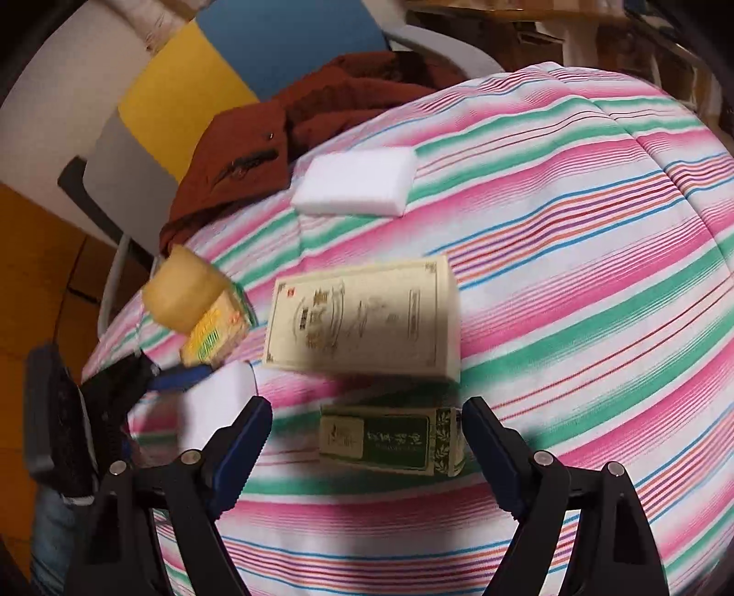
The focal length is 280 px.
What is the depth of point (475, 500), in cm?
11.8
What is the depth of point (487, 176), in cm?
17.1
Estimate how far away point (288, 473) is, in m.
0.168
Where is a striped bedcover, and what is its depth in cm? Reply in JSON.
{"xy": [574, 197], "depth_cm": 13.6}
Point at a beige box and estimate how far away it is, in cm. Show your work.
Position in the image: (373, 319)
Edges: (360, 373), (367, 266)
Size in the image = √((367 - 360)² + (373 - 266)²) = 107 px
Real size ≈ 4.9 cm
Distance = focal length · real size / size in the image = 280 · 4.9 / 107 = 12.8 cm
